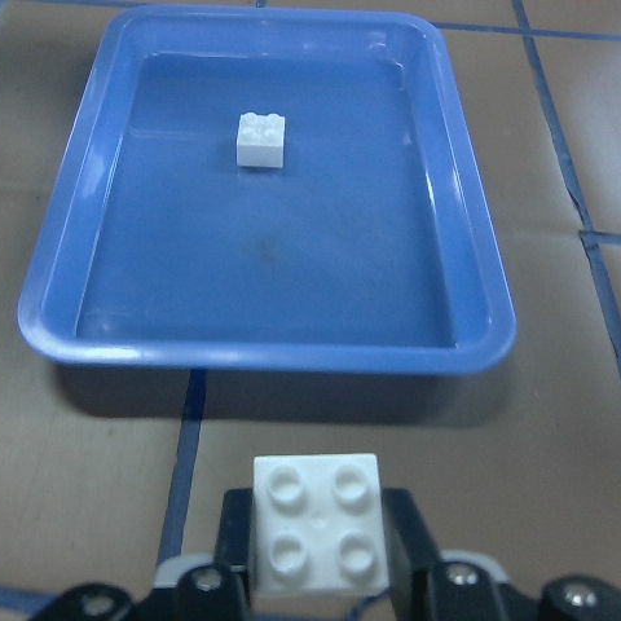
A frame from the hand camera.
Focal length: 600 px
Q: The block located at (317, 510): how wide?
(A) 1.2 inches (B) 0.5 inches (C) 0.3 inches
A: A
